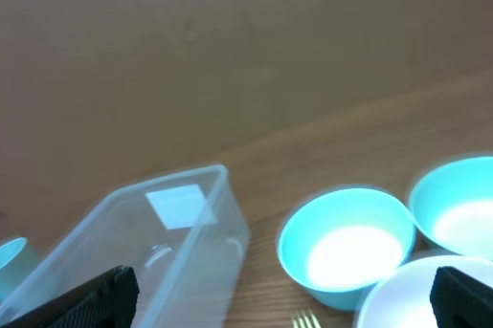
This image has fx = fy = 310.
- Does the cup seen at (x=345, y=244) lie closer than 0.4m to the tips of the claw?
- yep
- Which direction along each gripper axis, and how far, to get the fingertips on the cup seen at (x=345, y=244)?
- 0.067m right, 0.132m down, 0.190m forward
